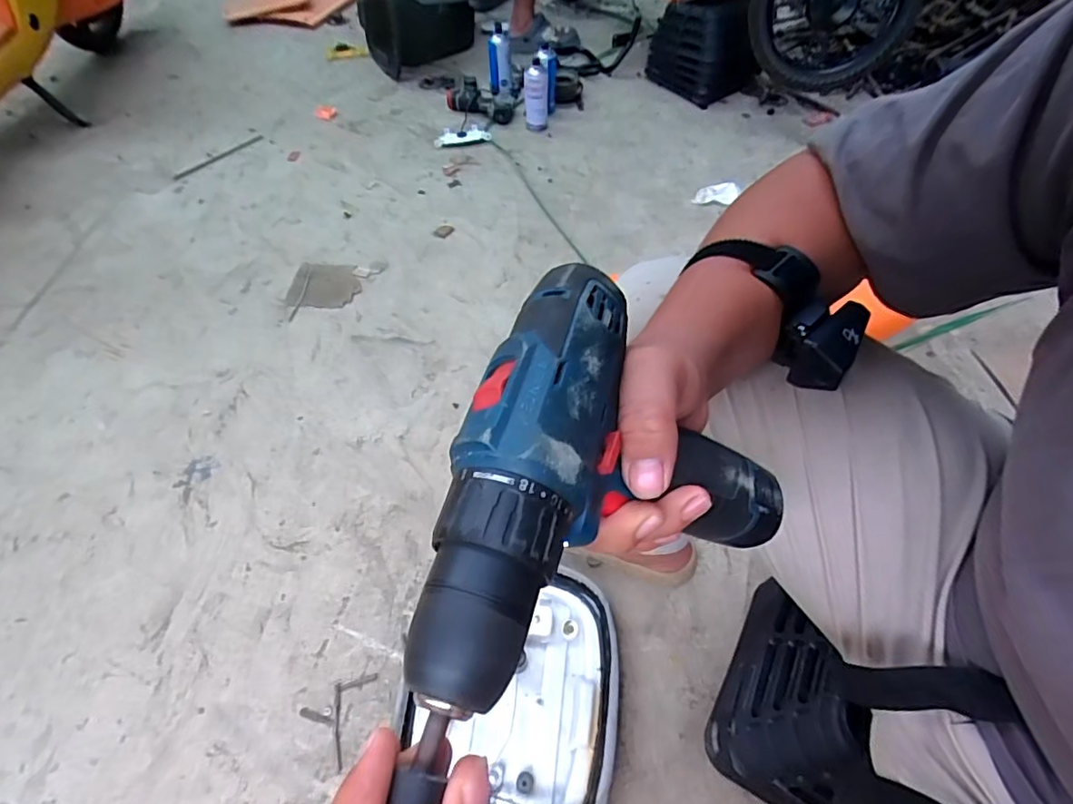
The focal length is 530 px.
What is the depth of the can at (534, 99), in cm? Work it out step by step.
Edges: (535, 58), (536, 131)
Real span ~ 18.6 cm
Apparent span = sqrt((536 - 535)**2 + (131 - 58)**2) = 73 px
Distance = focal length * real span / apparent span = 530 * 18.6 / 73 = 135.0 cm
